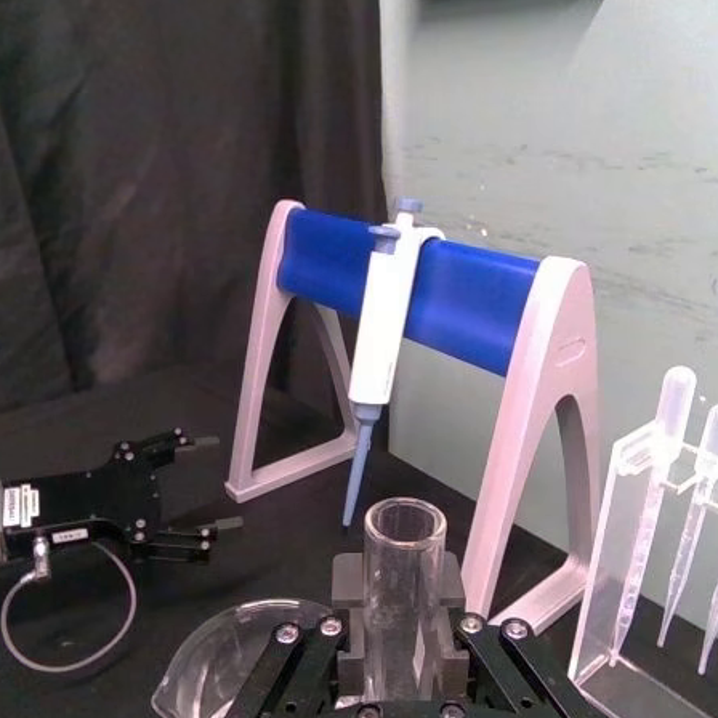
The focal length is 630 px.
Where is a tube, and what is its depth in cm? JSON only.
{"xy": [403, 558], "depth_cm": 13.9}
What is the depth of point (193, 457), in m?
0.686
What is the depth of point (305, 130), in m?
0.840
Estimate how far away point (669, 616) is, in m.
0.359
